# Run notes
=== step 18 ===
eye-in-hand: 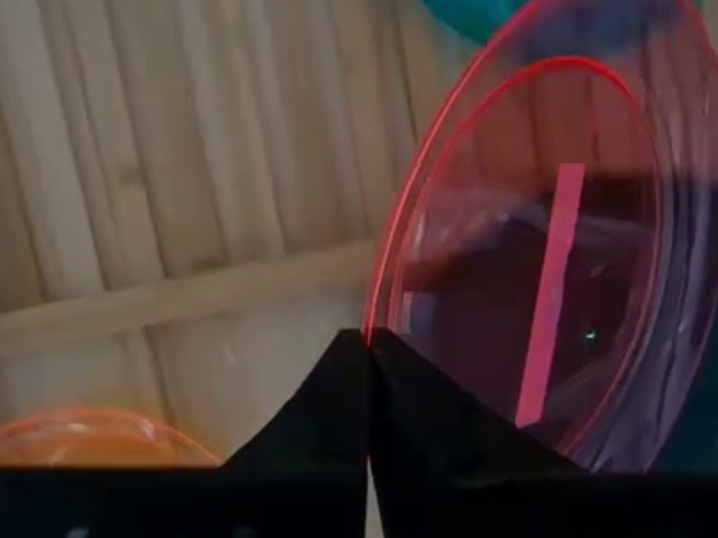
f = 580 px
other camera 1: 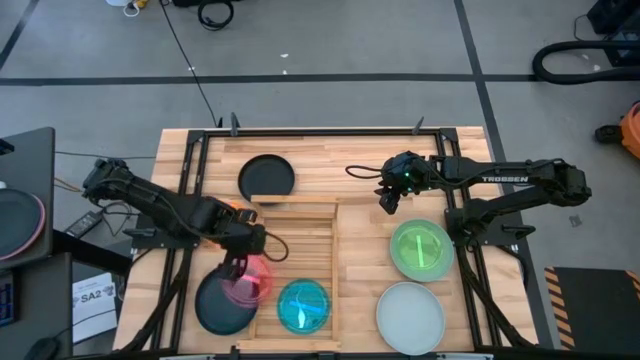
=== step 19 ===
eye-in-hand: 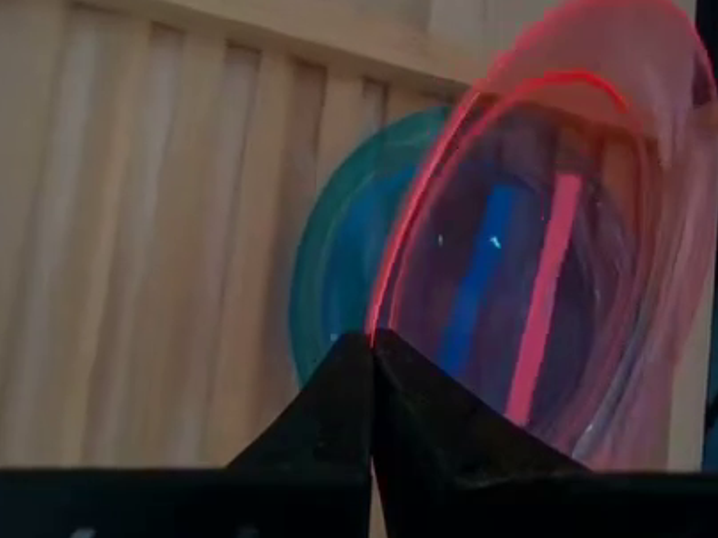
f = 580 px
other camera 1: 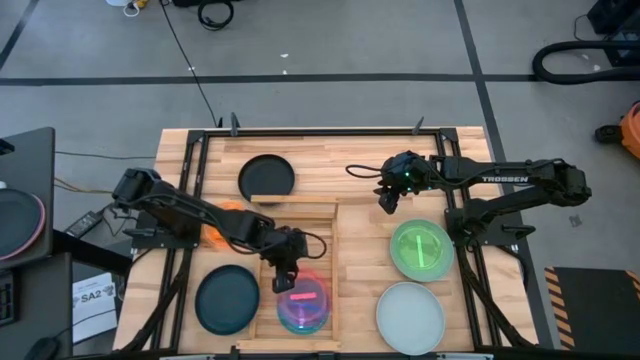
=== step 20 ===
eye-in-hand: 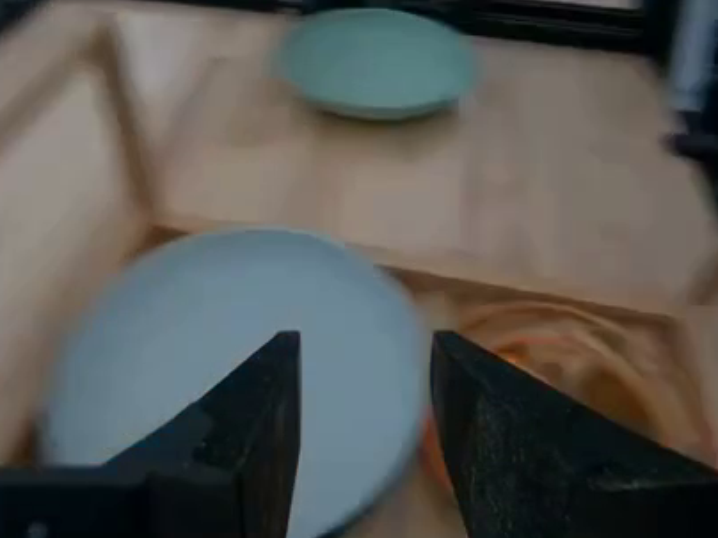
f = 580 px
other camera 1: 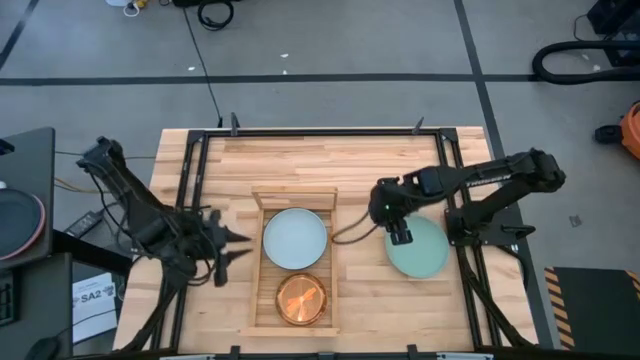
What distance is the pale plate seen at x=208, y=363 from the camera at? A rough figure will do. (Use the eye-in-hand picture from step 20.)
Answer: The pale plate seen at x=208, y=363 sits 34 centimetres from the camera.
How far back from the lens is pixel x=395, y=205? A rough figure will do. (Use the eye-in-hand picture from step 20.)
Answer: The z-distance from the camera to pixel x=395, y=205 is 47 centimetres.
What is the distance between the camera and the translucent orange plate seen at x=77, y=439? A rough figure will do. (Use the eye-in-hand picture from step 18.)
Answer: The translucent orange plate seen at x=77, y=439 has a depth from the camera of 25 centimetres.
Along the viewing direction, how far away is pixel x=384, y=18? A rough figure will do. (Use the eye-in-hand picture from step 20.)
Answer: The camera is separated from pixel x=384, y=18 by 65 centimetres.
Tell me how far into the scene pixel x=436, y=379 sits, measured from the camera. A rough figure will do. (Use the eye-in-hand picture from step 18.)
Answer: The camera depth at pixel x=436, y=379 is 8 centimetres.
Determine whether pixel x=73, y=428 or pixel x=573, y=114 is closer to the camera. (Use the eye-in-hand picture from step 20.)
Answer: Of pixel x=73, y=428 and pixel x=573, y=114, the lower depth value goes to pixel x=73, y=428.
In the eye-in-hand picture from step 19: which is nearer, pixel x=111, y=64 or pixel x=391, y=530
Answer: From the camera's viewpoint, the closer of pixel x=111, y=64 and pixel x=391, y=530 is pixel x=391, y=530.
